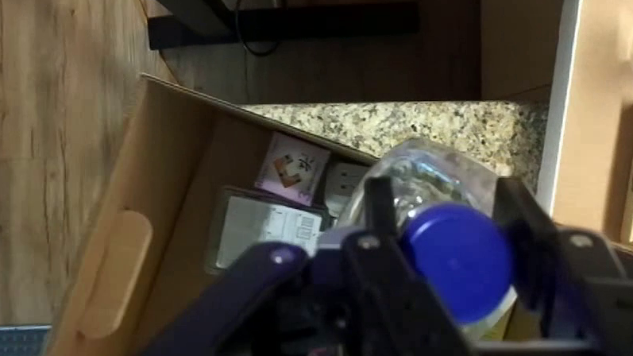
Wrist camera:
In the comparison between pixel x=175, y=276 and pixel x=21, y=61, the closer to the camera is pixel x=175, y=276.
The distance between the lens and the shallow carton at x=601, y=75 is 2 feet.
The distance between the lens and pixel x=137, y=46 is 5 feet.
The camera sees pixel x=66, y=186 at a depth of 5 feet.
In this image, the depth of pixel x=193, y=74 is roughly 5 feet.
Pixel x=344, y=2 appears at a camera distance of 5 feet.
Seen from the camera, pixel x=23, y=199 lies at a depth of 5 feet.
